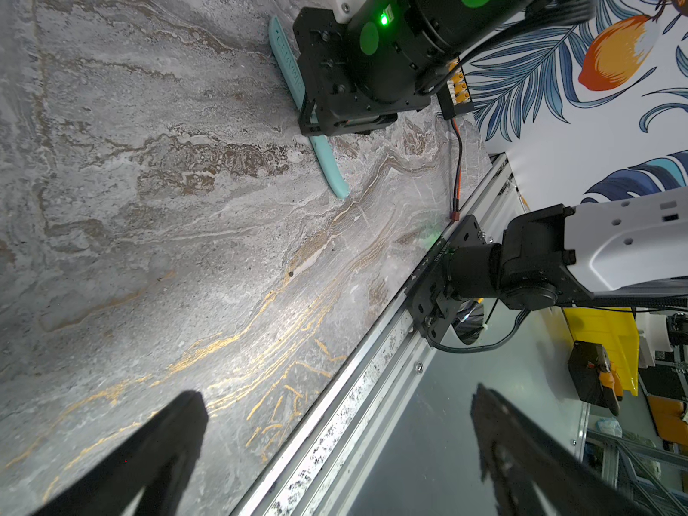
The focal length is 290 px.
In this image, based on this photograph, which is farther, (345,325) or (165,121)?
(345,325)

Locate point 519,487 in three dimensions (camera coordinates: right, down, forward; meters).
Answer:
(0.048, 0.058, 0.082)

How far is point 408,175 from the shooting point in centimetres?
36.5

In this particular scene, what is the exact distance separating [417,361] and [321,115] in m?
0.27

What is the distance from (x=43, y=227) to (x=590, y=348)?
33.84 inches

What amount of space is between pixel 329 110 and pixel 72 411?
0.784 feet

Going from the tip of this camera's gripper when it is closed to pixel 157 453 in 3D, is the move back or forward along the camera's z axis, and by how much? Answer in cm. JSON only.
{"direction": "back", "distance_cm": 2.2}

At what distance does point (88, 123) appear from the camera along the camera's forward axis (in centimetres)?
17.4

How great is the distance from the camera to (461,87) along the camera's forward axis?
1.426ft

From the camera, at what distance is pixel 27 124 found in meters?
0.16

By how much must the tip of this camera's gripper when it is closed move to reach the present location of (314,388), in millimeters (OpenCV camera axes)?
(-25, 61, 161)

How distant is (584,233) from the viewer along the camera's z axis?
0.873 feet

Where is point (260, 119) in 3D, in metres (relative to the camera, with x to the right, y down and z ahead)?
(-0.072, -0.113, 0.245)

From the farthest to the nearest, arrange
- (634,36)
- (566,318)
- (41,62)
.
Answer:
1. (566,318)
2. (634,36)
3. (41,62)

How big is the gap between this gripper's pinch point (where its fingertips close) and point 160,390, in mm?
153

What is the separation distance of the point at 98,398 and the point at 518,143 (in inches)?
26.10

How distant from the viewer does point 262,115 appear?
24.7 cm

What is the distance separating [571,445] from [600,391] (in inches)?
4.80

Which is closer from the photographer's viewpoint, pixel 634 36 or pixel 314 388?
pixel 314 388

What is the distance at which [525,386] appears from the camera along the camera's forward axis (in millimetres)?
509

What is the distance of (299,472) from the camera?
0.24m

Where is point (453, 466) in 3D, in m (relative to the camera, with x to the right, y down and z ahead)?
(0.133, 0.237, 0.366)

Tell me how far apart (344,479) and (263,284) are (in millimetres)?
181

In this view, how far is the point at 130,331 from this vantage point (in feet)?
0.59

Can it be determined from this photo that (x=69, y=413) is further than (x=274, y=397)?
No

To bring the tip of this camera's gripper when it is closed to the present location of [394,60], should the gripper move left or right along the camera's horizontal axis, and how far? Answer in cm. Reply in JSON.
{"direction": "right", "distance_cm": 3.5}

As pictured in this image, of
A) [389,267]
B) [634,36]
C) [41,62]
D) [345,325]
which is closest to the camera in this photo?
[41,62]
